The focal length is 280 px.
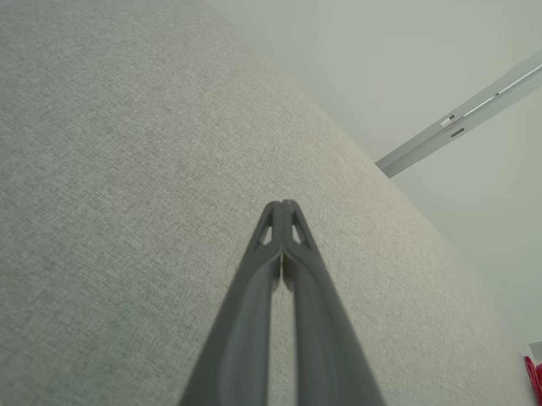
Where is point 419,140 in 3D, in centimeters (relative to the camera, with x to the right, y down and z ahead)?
(41.3, -17.6, 75.3)

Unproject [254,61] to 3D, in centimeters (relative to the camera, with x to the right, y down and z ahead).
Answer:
(-2.3, -19.4, 36.8)

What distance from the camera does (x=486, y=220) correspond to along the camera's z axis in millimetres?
847

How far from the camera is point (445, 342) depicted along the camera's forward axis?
12.15 inches

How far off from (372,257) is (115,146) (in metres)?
0.26

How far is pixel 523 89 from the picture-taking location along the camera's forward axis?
2.014 feet

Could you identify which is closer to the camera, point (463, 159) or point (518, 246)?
point (463, 159)

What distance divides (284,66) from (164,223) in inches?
25.94

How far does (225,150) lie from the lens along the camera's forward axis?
0.23 meters

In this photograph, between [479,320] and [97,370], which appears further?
[479,320]

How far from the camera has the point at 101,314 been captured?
136 millimetres

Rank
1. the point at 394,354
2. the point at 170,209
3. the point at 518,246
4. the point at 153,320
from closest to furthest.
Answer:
the point at 153,320, the point at 170,209, the point at 394,354, the point at 518,246

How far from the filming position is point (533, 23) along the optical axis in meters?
0.54

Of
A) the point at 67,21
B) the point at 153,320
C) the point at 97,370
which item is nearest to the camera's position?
the point at 97,370

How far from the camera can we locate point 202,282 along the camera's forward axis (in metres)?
0.17

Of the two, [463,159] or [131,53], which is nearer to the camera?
[131,53]

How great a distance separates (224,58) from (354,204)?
0.23 meters

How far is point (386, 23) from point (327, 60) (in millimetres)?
152

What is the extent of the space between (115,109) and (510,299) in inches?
54.46

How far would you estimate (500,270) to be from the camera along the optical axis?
0.95 meters

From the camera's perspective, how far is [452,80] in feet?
2.12

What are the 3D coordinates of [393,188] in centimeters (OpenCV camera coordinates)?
(21.3, -2.5, 47.5)

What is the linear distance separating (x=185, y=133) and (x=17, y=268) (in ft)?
0.45
